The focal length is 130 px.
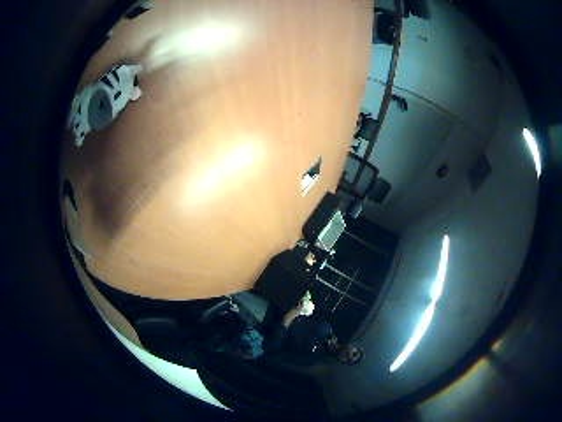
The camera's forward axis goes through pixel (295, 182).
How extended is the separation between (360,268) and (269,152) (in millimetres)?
4886

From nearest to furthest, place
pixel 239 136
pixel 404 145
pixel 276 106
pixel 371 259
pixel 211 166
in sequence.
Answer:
pixel 211 166 < pixel 239 136 < pixel 276 106 < pixel 404 145 < pixel 371 259

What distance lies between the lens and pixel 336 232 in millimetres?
1118

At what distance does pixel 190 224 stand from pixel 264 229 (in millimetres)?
297

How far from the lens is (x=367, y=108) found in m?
1.97

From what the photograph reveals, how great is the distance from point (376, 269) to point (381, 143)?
3.88 metres

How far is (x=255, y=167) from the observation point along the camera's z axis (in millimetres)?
286

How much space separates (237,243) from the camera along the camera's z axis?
1.157 feet

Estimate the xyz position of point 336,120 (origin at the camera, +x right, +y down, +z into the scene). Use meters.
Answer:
(0.190, -0.266, 0.565)

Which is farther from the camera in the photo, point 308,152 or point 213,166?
point 308,152

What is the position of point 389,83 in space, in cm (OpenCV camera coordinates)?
(150.3, -150.8, 148.8)

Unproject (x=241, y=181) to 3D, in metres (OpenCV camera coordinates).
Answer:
(-0.117, 0.010, 0.268)

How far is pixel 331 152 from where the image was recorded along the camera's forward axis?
699 mm

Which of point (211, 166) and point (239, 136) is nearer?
point (211, 166)

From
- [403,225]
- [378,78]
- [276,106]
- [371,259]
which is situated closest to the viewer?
[276,106]

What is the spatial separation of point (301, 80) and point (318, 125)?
0.20m

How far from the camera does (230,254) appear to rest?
1.115ft

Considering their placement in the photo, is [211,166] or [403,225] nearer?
[211,166]

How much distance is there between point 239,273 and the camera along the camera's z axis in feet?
1.45

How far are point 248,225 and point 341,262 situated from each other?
4614 mm

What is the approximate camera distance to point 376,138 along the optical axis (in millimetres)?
2139

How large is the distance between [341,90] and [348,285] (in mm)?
5278

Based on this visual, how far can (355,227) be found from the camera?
3.71 m
